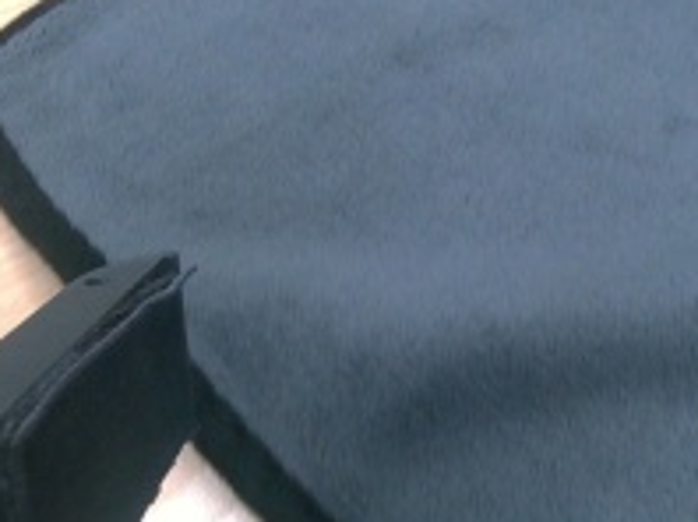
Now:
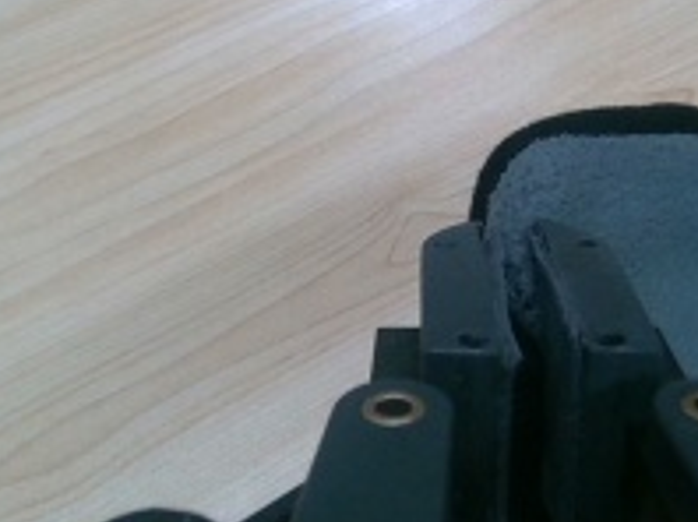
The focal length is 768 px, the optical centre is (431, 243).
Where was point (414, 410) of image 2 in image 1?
on the gripper
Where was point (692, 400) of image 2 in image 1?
on the gripper
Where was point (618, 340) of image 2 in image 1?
on the gripper
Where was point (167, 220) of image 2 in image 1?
out of view
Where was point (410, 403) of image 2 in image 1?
on the gripper
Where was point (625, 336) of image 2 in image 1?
on the gripper
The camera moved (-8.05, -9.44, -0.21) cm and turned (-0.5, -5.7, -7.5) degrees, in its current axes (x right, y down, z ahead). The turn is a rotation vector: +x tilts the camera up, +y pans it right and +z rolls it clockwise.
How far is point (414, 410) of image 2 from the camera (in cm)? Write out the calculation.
Match in image 1: it moves with the camera, so can't triangulate
Estimated depth ≈ 7.5 cm
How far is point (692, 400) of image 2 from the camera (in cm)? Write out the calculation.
Match in image 1: it moves with the camera, so can't triangulate
Estimated depth ≈ 7.5 cm
